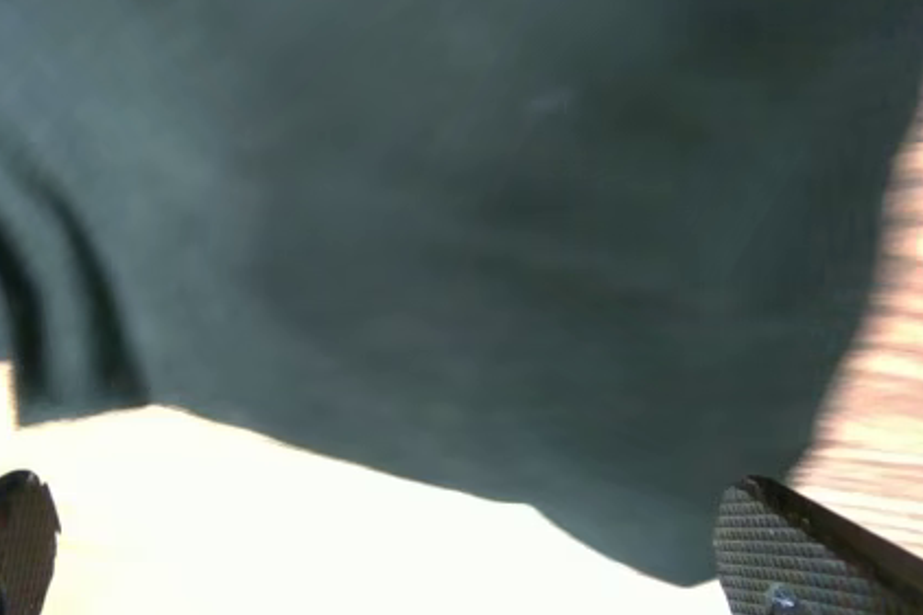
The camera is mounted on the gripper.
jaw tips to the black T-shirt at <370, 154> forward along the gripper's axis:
3.6 in
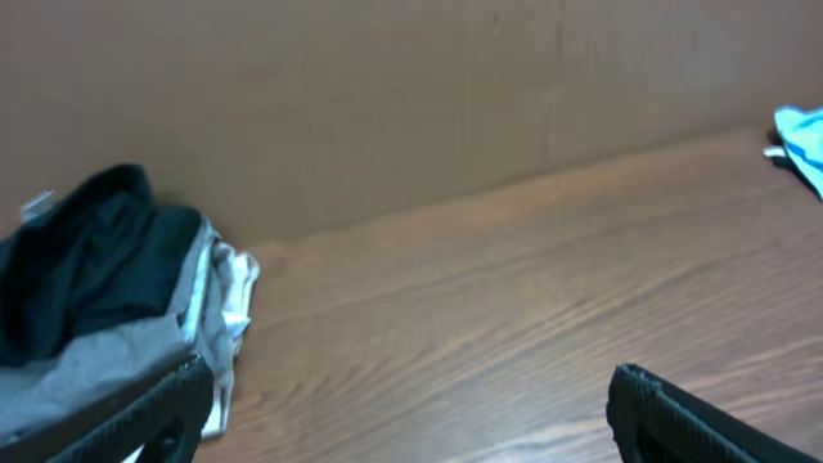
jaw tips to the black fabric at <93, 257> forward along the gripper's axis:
10.6 in
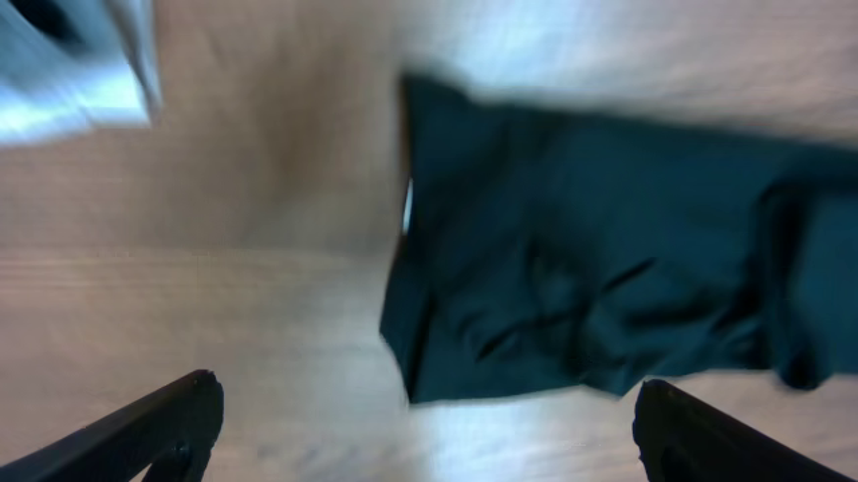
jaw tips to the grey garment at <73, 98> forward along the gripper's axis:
6.3 in
